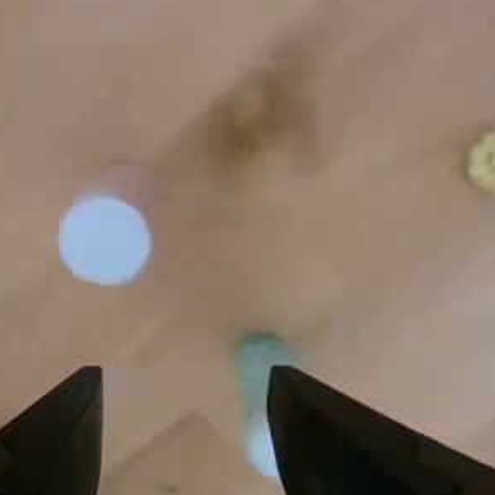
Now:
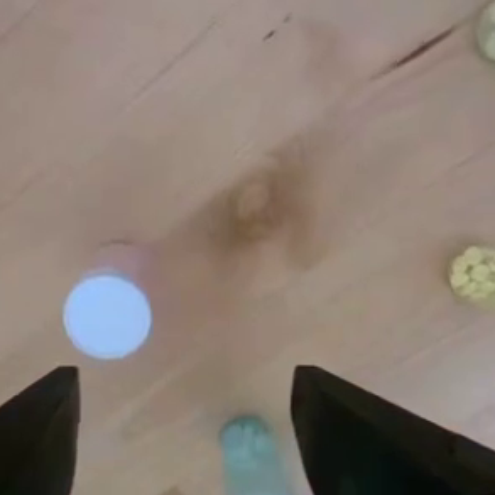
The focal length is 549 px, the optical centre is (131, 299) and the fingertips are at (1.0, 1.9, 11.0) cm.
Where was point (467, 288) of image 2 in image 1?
[487, 177]
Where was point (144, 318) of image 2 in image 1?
[144, 240]
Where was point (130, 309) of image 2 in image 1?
[129, 233]
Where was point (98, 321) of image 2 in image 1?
[97, 248]
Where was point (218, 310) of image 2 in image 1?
[223, 225]
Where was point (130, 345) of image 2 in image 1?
[132, 269]
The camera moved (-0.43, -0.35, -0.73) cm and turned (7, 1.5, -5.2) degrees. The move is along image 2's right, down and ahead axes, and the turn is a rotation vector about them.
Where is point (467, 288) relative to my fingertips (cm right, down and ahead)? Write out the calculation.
Match in image 1: (487, 177)
Lens distortion: small
Without the rotation = (487, 177) rotated by (-7, -1.5, 5.2) degrees = (468, 278)
Parallax in y = 278 - 288 = -10 px
Pixels from centre = 278 - 299 = -21 px
Depth = (focal length * move down - pixels from centre * move ahead) / parallax = (549 * (-0.35) - (-21) * (-0.73)) / (-10) = (-192.15 - 15.33) / (-10) = -207.48 / (-10) = 20.7 cm
Right of the camera = (x - centre x) * depth / focal length = (467 - 131) * 20.7 / 549 = 12.7 cm
Down from the camera = (y - centre y) * depth / focal length = (288 - 299) * 20.7 / 549 = -0.4 cm
From the fingertips = (right, down, depth) - fingertips = (12.7, -0.4, 20.7) - (1.0, 1.9, 11.0) = (11.7, -2.3, 9.7) cm
Is that point where the fingertips would close? no
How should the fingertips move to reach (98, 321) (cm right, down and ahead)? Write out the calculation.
Match in image 1: (97, 248)
Lens distortion: small, but the parallax is too slight for a reliable depth
Depth by eye ≈ 16.5 cm
Right of the camera = (x - centre x) * depth / focal length = (98 - 131) * 16.5 / 549 = -1.0 cm
Down from the camera = (y - centre y) * depth / focal length = (321 - 299) * 16.5 / 549 = 0.7 cm
From the fingertips = (right, down, depth) - fingertips = (-1.0, 0.7, 16.5) - (1.0, 1.9, 11.0) = (-2.0, -1.2, 5.5) cm
Is that point where the fingertips would close? no
